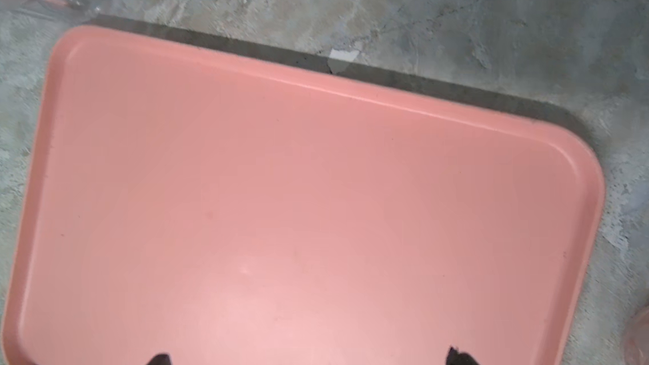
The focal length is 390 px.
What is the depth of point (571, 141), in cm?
21.2
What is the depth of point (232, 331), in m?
0.269
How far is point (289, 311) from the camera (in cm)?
25.9
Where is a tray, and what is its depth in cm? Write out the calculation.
Pixel: (294, 228)
Endpoints: (20, 229), (562, 349)
Apparent span = √((562 - 20)² + (349 - 229)²) = 555 px
True span ≈ 38.3 cm
Distance from the camera = focal length × true span / apparent span = 390 × 38.3 / 555 = 26.9 cm
